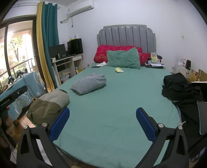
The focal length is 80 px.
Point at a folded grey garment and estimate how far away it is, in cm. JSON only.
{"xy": [89, 82], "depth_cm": 66.0}
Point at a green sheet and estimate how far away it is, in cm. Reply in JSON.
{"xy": [116, 103], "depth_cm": 52.1}
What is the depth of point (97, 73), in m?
1.080
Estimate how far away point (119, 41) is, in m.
1.643
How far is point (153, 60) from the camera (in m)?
1.149
